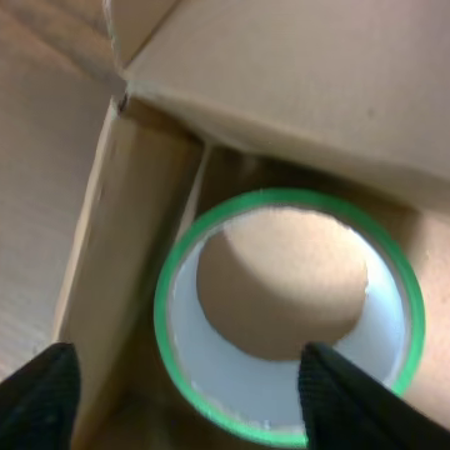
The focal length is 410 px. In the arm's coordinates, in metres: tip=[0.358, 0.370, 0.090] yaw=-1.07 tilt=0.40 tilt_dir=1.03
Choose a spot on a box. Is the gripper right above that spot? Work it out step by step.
Box: pixel (404, 105)
Where the gripper would land: (231, 280)
Offset right in the picture ≈ 0.047 m
Offset up in the picture ≈ 0.062 m
Picture right, in the arm's axes = (cos(yaw), sin(yaw)) = (cos(-1.07), sin(-1.07)) = (0.480, -0.877)
Picture up, in the arm's axes = (-sin(yaw), cos(yaw)) = (0.877, 0.480)
Move = offset right × picture right + offset up × picture up = 0.047 × (0.480, -0.877) + 0.062 × (0.877, 0.480) = (0.077, -0.011) m
Goal = tip + move = (0.358, 0.370) + (0.077, -0.011) = (0.435, 0.359) m
Distance to move = √(0.077² + (-0.011)²) = 0.078 m
Lined up (within 0.02 m)? 0.078 ≥ 0.02, so no
